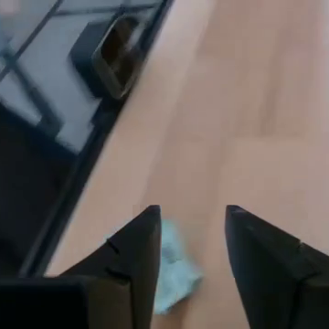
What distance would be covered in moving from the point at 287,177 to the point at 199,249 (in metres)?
0.065

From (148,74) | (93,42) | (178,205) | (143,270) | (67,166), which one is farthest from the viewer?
(148,74)

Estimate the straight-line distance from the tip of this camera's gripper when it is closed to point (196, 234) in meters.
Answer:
0.062

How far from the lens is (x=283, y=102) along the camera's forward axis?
0.199 metres

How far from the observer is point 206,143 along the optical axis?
197 mm

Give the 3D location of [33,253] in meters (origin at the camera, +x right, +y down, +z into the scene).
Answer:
(-0.084, 0.057, 0.189)

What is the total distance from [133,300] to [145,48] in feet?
0.812

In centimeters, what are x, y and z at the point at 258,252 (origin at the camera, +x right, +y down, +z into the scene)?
(2.4, 2.3, 7.7)

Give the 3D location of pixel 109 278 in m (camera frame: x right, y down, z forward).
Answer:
(-0.011, 0.022, 0.057)

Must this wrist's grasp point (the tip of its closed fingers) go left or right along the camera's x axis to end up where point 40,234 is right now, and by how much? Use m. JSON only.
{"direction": "left", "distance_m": 0.092}

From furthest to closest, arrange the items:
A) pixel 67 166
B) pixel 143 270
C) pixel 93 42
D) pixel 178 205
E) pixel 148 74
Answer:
1. pixel 148 74
2. pixel 67 166
3. pixel 93 42
4. pixel 178 205
5. pixel 143 270

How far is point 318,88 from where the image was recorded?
197 mm

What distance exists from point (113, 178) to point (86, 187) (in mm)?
21

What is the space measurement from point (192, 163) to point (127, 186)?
0.045m

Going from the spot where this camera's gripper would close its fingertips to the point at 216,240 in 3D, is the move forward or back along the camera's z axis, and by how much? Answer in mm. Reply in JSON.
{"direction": "forward", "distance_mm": 53}

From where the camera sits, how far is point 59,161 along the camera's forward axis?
0.237m

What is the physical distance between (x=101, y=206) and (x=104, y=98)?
3.39 inches

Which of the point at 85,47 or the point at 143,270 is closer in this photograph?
the point at 143,270

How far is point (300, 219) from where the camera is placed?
0.157 metres

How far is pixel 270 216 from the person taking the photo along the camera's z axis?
16.1 centimetres

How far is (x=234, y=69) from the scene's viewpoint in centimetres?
22.6

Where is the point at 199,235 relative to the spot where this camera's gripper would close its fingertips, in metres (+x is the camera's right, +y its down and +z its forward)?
(0.010, 0.021, 0.057)

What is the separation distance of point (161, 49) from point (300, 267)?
237mm

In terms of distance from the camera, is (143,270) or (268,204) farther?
(268,204)

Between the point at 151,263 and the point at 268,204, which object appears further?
the point at 268,204

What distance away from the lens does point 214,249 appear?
0.160 meters

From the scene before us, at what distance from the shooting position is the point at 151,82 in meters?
0.243
